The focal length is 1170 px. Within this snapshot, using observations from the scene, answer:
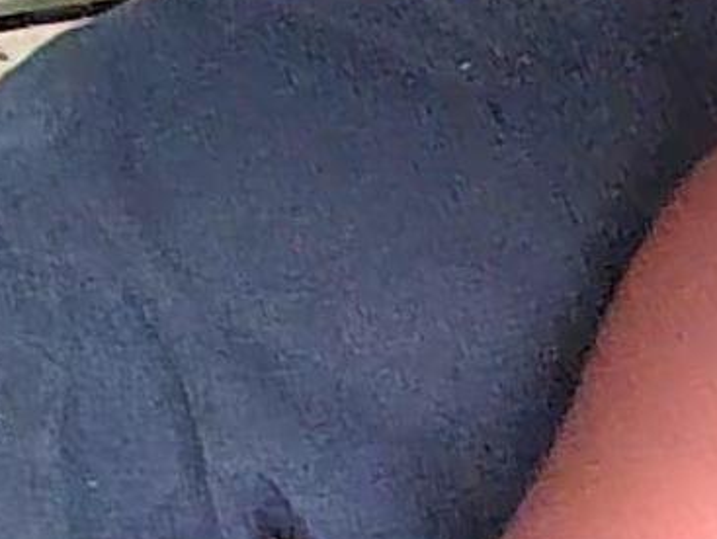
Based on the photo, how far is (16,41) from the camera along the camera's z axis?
19.23 inches

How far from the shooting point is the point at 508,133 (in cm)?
31.4

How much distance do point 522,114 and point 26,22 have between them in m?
0.274

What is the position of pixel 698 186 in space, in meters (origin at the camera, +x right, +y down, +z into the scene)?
(0.081, -0.020, 0.283)

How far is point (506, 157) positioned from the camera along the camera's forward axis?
31.3 cm

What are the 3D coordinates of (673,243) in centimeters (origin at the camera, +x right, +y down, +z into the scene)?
(7.4, -0.6, 27.9)

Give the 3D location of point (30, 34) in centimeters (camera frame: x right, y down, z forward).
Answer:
(-14.1, -10.1, 49.2)

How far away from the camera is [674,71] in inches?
12.18

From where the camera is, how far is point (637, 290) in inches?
10.87

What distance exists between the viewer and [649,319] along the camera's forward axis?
0.271m

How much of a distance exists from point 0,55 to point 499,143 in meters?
0.261

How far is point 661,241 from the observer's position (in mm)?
280

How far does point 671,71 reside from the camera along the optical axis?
30.9 cm

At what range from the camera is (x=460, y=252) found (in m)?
0.309
